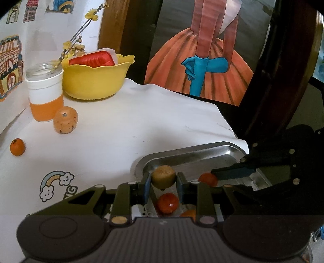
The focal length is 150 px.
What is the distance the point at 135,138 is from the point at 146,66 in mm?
521

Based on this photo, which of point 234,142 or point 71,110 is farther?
point 234,142

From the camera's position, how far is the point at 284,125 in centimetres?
59.3

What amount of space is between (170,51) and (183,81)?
16.8cm

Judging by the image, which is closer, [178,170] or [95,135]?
[178,170]

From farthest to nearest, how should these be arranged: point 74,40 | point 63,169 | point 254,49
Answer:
point 254,49 > point 74,40 > point 63,169

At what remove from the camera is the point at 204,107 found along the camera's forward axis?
439 millimetres

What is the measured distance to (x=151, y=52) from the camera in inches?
23.71

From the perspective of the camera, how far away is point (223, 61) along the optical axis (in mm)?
649

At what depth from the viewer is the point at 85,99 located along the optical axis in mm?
326

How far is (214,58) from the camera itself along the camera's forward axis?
63.9 cm

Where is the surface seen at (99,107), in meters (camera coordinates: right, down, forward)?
(-0.144, -0.073, 0.311)

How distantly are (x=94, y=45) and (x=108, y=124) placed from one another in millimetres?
325

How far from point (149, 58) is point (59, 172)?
62.7 cm

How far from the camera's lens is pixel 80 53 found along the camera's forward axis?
0.812ft

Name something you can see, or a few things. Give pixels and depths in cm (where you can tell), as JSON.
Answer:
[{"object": "metal tray", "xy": [188, 154], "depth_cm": 23.1}, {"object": "red tomato", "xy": [167, 202], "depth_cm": 15.5}, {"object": "orange", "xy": [189, 214]}]

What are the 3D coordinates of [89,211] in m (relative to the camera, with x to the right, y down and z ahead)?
(-0.036, 0.035, 0.061)

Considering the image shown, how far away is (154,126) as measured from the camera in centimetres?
29.9
